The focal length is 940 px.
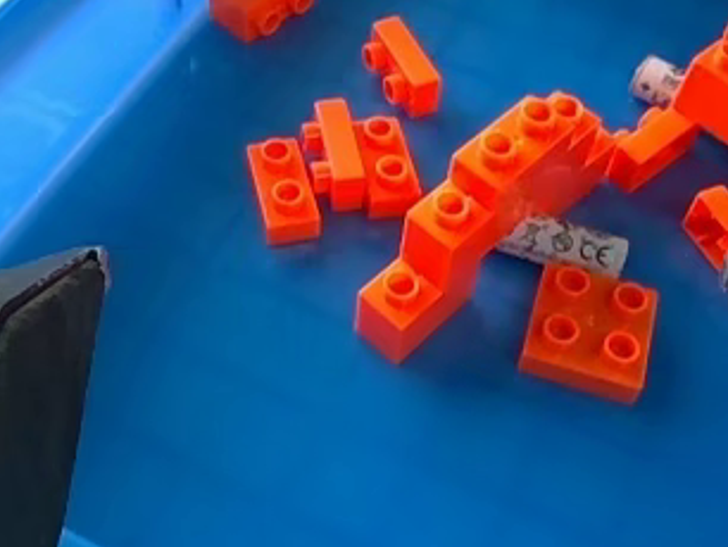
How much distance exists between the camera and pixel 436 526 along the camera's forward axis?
0.22 meters

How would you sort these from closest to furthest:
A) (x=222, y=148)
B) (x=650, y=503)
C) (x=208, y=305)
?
(x=650, y=503) → (x=208, y=305) → (x=222, y=148)

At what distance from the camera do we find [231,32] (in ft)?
0.99

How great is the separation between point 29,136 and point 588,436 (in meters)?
0.17

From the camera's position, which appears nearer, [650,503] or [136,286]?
[650,503]

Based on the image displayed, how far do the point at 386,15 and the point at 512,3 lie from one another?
44mm

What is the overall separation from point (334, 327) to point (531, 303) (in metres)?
0.05

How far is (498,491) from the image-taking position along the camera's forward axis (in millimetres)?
224

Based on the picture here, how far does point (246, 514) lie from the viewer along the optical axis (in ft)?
0.71

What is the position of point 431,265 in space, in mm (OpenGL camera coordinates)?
(16, 2, -229)

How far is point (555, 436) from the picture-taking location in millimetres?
233

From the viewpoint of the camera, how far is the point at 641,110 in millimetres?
295

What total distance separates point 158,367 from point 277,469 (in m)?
0.04

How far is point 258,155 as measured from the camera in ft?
0.87

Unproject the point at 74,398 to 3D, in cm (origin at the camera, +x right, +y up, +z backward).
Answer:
(-2.8, -1.2, -9.1)

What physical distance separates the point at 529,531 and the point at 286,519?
0.181 feet

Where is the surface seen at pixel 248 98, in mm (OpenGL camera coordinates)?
(-36, 54, -289)

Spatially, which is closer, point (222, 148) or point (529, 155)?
point (529, 155)

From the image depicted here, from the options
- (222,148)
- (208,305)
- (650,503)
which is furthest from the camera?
(222,148)

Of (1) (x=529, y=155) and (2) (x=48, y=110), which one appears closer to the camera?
(1) (x=529, y=155)

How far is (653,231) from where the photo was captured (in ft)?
0.88

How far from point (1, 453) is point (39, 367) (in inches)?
0.42

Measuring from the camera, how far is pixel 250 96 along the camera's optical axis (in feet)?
0.95
